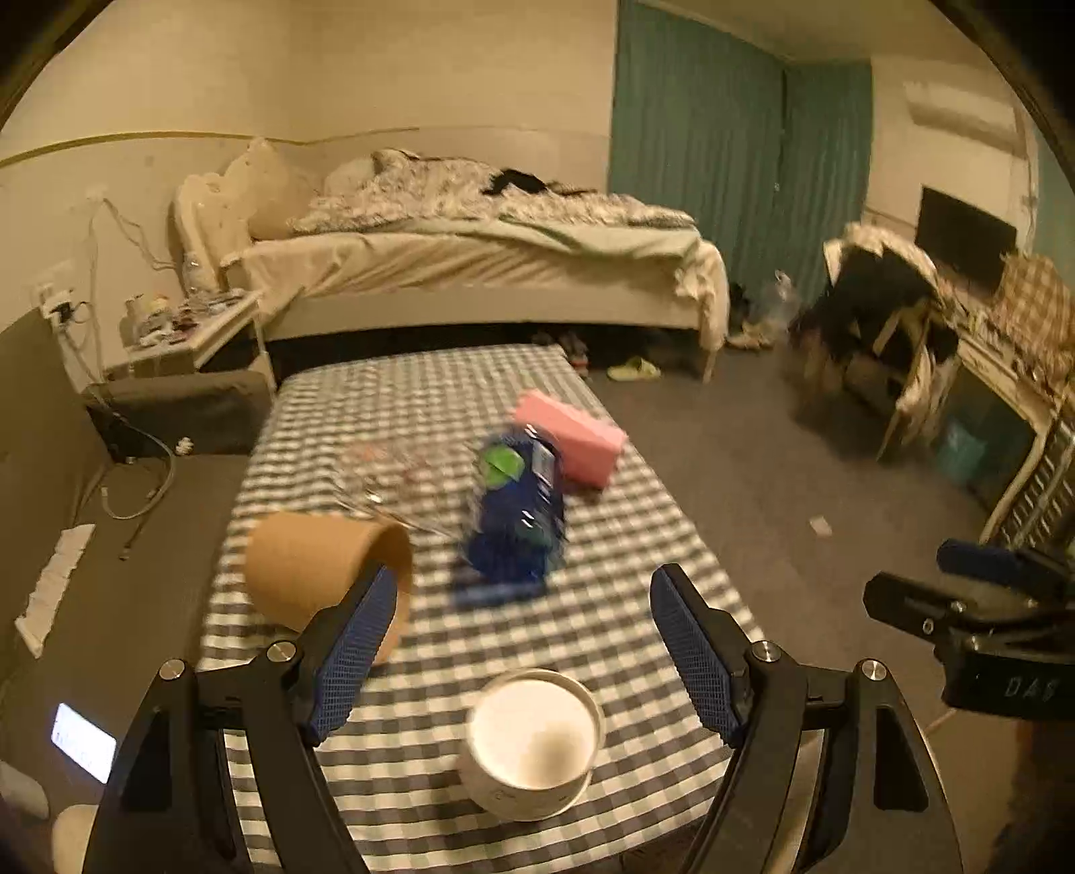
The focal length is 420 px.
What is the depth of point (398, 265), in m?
1.248
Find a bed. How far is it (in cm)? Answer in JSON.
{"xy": [471, 269], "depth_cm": 130.1}
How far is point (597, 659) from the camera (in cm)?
23.6
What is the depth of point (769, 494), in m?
1.132
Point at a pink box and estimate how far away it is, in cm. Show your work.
Position in the image: (578, 438)
Opposite edges: (512, 416), (616, 469)
Size in the image = √((616 − 512)² + (469 − 416)²) = 117 px
True size ≈ 9.7 cm
Distance = focal length × true size ÷ size in the image = 420 × 9.7 ÷ 117 = 34.8 cm
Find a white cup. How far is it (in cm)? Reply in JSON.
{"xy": [535, 740], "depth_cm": 13.2}
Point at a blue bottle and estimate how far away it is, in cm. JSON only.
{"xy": [518, 518], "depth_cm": 24.9}
